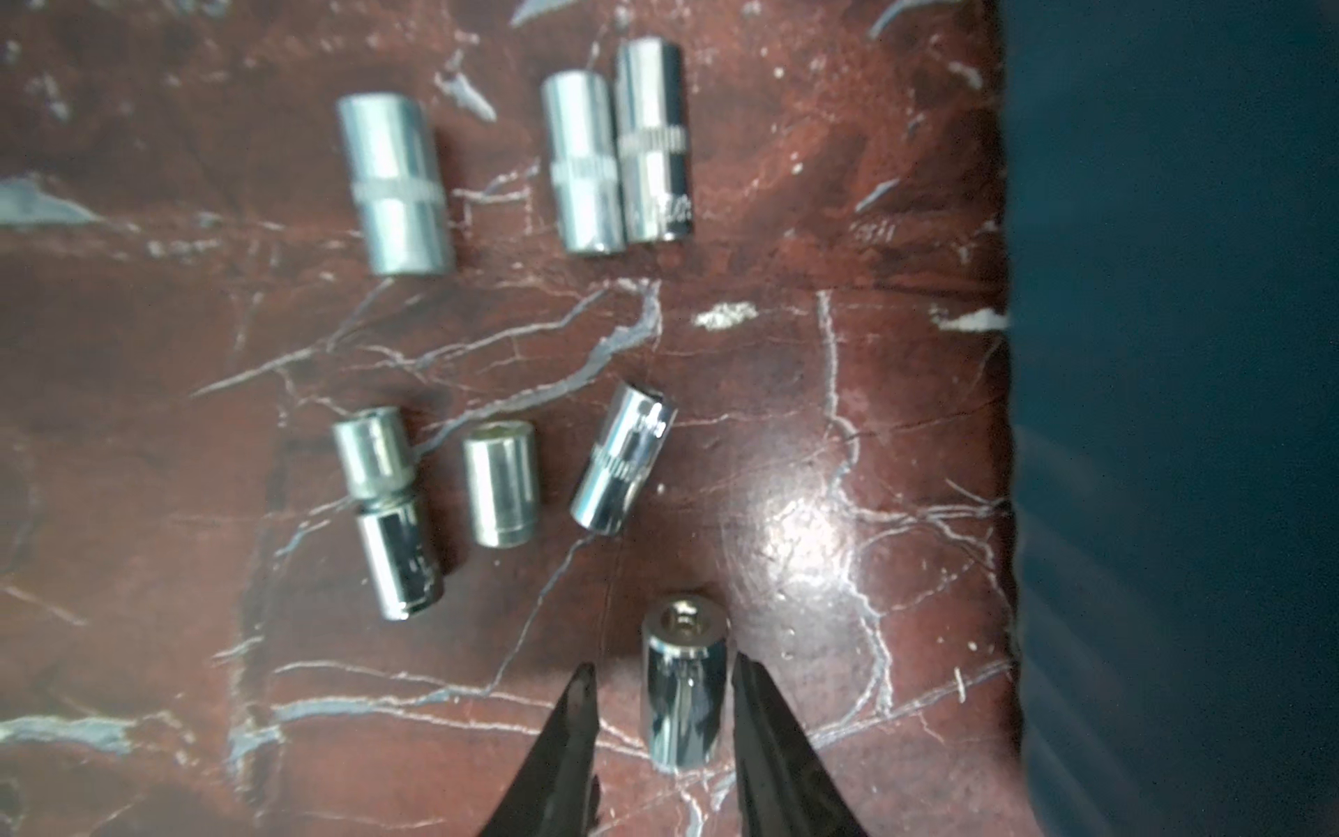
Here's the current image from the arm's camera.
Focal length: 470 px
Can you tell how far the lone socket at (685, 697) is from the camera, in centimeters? 8.7 centimeters
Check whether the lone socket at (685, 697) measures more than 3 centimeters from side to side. No
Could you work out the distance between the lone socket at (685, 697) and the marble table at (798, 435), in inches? 2.0 inches
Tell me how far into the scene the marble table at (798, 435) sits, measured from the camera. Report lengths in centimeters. 9.5 centimeters
